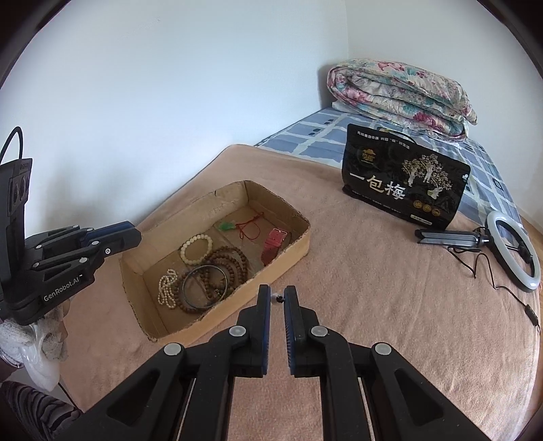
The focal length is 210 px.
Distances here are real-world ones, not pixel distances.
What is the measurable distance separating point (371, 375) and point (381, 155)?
0.356 meters

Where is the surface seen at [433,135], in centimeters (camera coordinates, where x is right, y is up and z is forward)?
(74.5, 46.8, 67.3)

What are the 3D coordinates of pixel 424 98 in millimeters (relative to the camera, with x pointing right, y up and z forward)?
(669, 604, 585)

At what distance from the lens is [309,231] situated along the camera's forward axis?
276mm

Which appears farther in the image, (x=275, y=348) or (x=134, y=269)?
(x=134, y=269)

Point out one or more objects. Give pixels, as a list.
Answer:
- dark bangle (204, 288)
- pearl string (166, 288)

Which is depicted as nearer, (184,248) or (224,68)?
(184,248)

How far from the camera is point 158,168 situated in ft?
1.364

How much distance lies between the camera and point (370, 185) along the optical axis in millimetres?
353

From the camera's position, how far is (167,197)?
471 millimetres

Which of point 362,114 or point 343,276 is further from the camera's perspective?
point 362,114

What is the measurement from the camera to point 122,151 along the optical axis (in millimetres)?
320

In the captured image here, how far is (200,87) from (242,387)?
1.969 ft

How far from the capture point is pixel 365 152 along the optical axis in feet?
1.086

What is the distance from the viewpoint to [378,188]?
34.5 centimetres

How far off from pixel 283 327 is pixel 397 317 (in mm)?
160

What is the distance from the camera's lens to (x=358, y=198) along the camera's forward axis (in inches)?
15.82

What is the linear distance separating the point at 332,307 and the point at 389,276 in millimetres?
104
